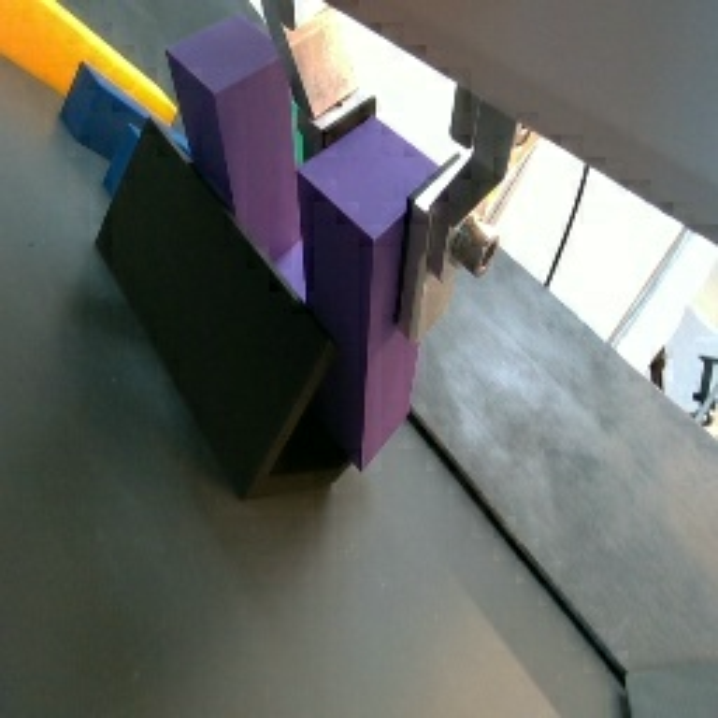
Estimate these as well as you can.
the spot at pixel (337, 35) or the spot at pixel (483, 455) farther away = spot at pixel (483, 455)
the spot at pixel (626, 323) depth value (m) = 0.476
viewer distance to the spot at pixel (217, 318) (m) = 0.153
the spot at pixel (276, 427) depth (m) = 0.137
range delta the spot at pixel (534, 688) minus the spot at pixel (363, 166) (m) = 0.071
